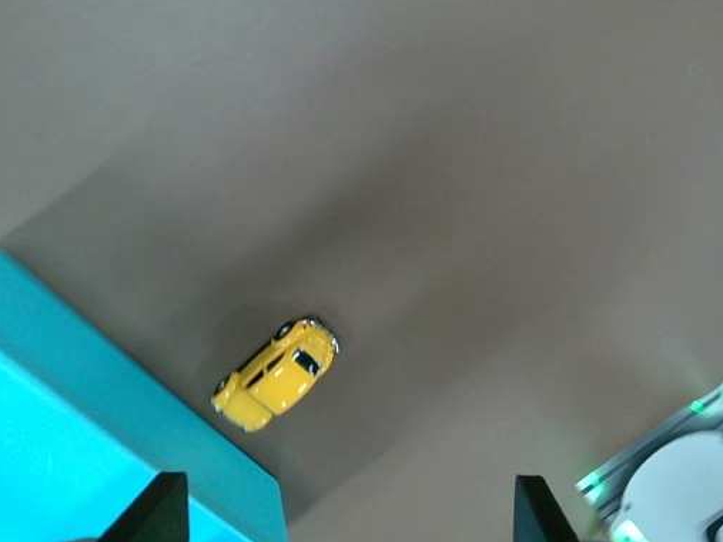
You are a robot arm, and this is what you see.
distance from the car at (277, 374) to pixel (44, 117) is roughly 24 centimetres
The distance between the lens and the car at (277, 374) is 43 centimetres.
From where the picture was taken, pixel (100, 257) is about 40 centimetres away.
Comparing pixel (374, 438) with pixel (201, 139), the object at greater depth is pixel (374, 438).
